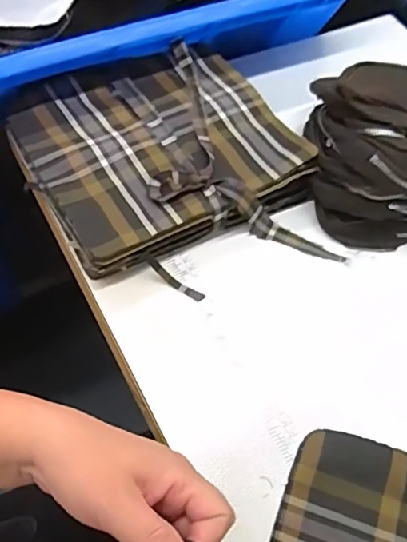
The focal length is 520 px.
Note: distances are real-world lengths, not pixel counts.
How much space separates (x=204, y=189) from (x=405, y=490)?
0.309 metres

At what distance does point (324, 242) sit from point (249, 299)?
3.98 inches

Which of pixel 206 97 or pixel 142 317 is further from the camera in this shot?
pixel 206 97

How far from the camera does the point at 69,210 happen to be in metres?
0.476

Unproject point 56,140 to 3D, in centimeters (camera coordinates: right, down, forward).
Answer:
(-14.5, -12.5, 51.9)

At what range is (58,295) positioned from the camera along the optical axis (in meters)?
1.013

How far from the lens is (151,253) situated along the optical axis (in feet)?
1.606

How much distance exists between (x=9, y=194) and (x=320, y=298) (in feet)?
1.919

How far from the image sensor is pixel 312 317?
1.587 feet

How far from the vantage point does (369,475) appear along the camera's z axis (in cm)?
39.6

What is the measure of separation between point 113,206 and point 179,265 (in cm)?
8.1

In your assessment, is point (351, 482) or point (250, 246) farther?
point (250, 246)

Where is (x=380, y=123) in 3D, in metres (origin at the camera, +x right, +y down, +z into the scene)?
(0.160, -0.132, 0.516)

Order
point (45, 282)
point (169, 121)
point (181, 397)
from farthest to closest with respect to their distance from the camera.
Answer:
point (45, 282) → point (169, 121) → point (181, 397)

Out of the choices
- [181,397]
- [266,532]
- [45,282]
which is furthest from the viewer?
[45,282]

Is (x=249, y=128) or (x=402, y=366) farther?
(x=249, y=128)

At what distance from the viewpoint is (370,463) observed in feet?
1.316

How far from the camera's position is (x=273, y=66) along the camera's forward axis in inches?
27.37

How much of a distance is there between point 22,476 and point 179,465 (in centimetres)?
9.9

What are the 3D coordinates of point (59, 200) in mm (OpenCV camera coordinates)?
(-133, -63, 481)

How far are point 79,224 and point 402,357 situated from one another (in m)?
0.314

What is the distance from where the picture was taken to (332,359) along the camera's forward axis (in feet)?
1.514

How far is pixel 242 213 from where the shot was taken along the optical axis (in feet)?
1.696
